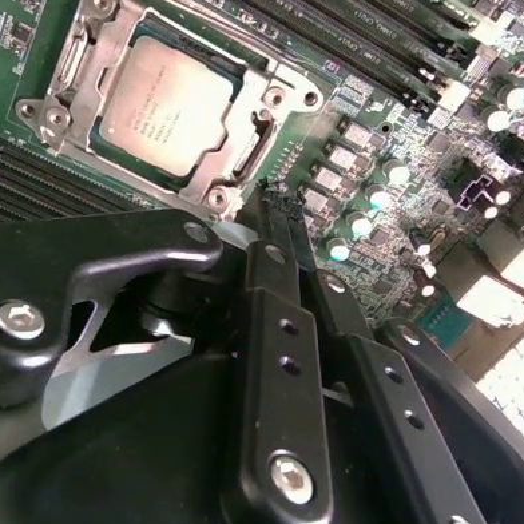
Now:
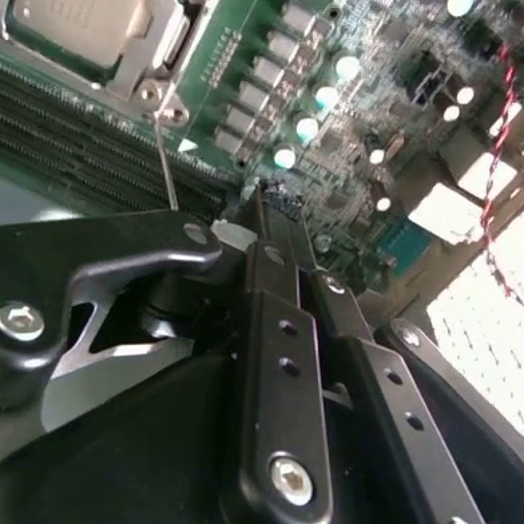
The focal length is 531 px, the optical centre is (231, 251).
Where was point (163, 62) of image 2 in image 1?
[233, 171]
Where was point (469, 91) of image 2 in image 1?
[507, 194]
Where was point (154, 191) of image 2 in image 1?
hidden
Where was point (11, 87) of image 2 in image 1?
[86, 192]
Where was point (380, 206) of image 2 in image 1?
[424, 292]
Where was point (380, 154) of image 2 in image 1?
[427, 248]
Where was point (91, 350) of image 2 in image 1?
on the gripper
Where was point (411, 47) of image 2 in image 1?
[452, 155]
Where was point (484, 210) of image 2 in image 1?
out of view
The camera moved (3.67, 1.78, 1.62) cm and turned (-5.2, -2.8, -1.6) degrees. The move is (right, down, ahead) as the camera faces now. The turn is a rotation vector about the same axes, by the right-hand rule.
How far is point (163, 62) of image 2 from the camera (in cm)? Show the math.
In image 1: (233, 171)
Lens distortion: small
Corrected for the turn = (233, 171) rotated by (5.2, 2.8, 1.6) degrees = (262, 121)
Parallax in x = 262 - 163 = 99 px
Pixels from centre = 262 - 231 = 31 px
Depth = (focal length * move right - pixels from centre * move ahead) / parallax = (531 * 3.67 - 31 * 1.62) / 99 = (1948.77 - 50.22) / 99 = 1898.55 / 99 = 19.2 cm
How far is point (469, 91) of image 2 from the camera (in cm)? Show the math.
In image 1: (507, 194)
Lens distortion: small
Corrected for the turn = (507, 194) rotated by (5.2, 2.8, 1.6) degrees = (547, 151)
Parallax in x = 547 - 469 = 78 px
Pixels from centre = 547 - 231 = 316 px
Depth = (focal length * move right - pixels from centre * move ahead) / parallax = (531 * 3.67 - 316 * 1.62) / 78 = (1948.77 - 511.92) / 78 = 1436.85 / 78 = 18.4 cm
